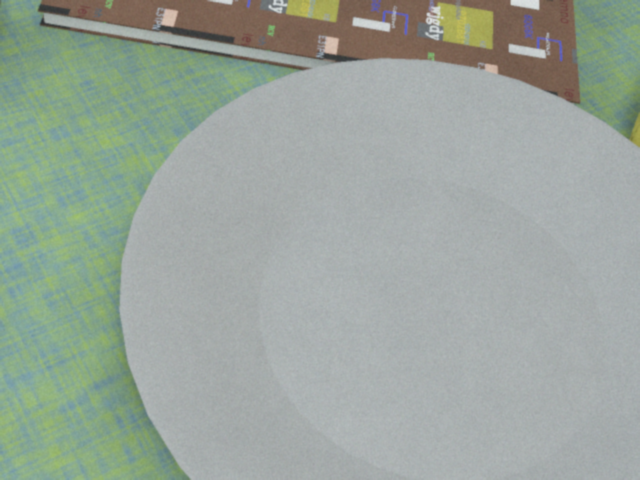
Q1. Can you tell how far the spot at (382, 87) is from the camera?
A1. about 41.5 centimetres

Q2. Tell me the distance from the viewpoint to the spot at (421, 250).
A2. about 38.7 centimetres

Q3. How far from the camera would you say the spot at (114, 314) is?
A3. about 35.7 centimetres

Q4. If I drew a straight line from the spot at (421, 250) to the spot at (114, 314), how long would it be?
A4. about 12.3 centimetres

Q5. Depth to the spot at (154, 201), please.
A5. about 36.0 centimetres

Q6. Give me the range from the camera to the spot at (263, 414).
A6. about 33.2 centimetres

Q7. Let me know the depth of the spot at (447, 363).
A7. about 35.8 centimetres

